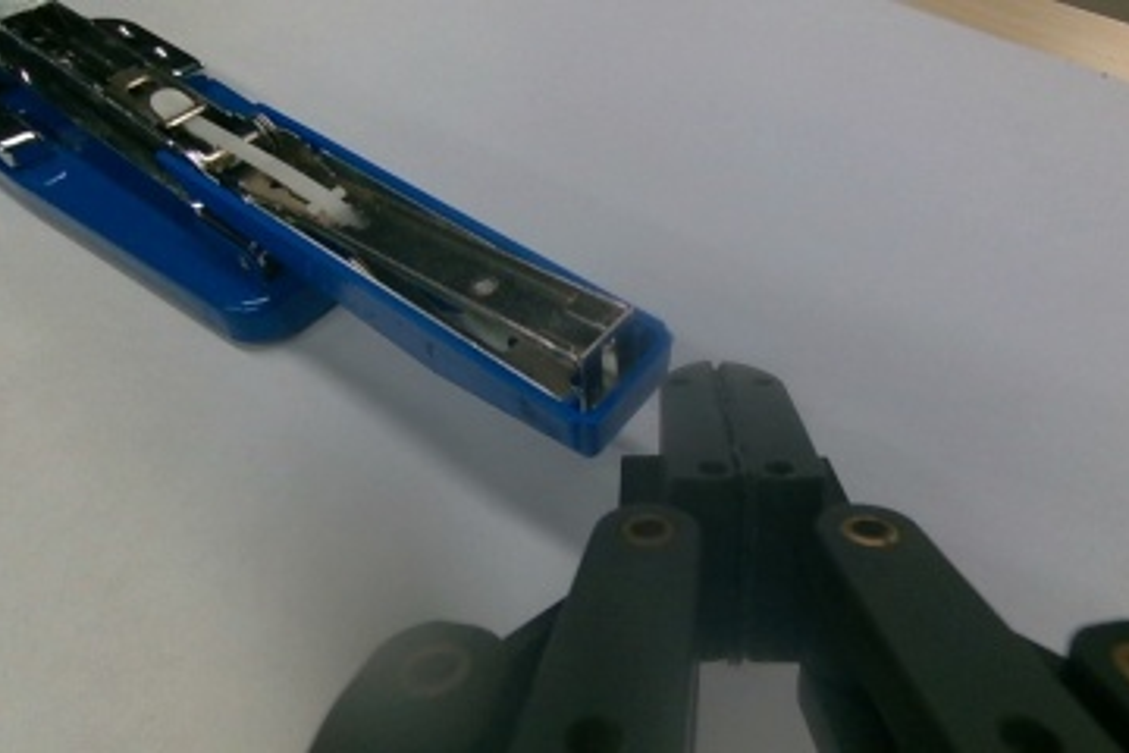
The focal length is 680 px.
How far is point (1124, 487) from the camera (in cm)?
14.2
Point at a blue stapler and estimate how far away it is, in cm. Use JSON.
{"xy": [243, 211], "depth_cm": 13.4}
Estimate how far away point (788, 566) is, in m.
0.08
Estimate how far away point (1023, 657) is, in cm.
5.3
